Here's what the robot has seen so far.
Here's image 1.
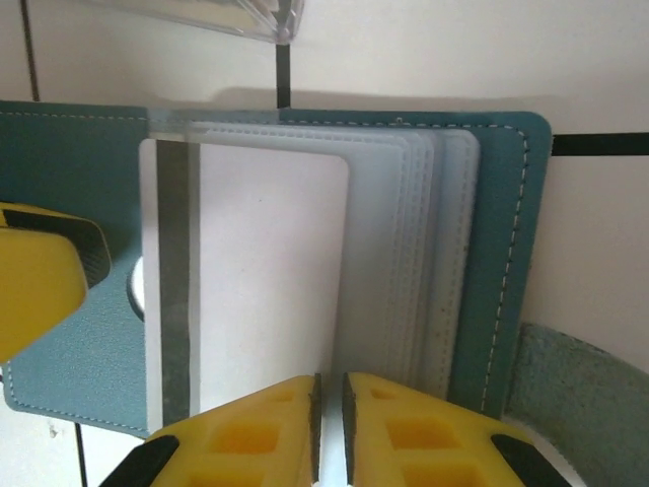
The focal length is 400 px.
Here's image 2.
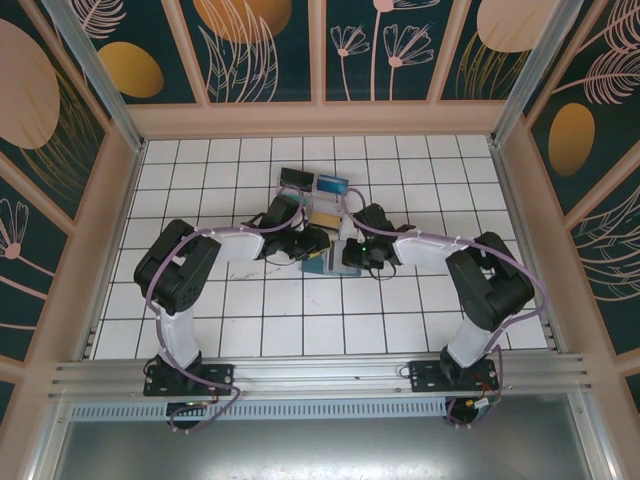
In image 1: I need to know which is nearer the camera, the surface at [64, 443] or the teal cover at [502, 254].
The teal cover at [502, 254] is closest.
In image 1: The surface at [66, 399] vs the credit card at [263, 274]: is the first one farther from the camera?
Yes.
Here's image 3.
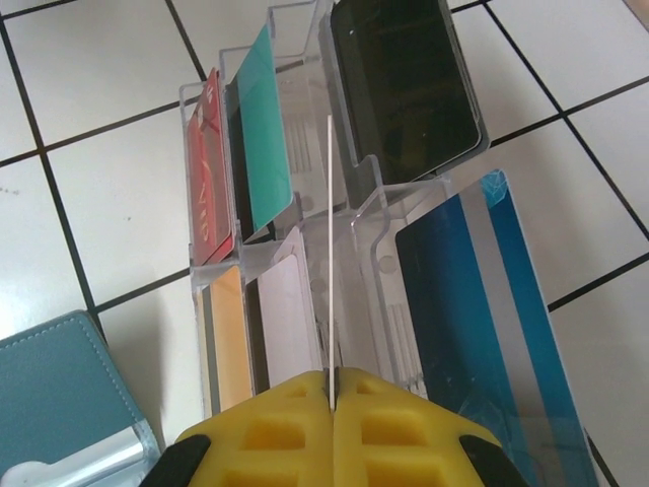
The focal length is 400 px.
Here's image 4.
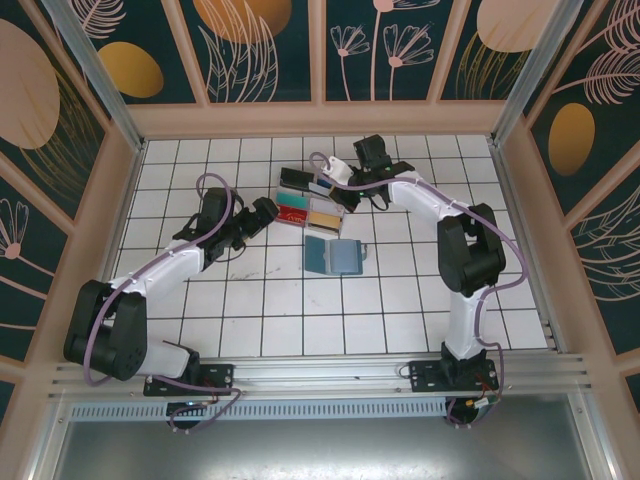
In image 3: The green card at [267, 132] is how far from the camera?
I'd estimate 16.5 cm.
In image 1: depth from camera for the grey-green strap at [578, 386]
Somewhere near 7.5 cm.
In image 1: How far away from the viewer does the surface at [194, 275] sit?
10.2 cm from the camera.
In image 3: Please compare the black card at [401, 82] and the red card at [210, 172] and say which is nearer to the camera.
The closer one is the black card.
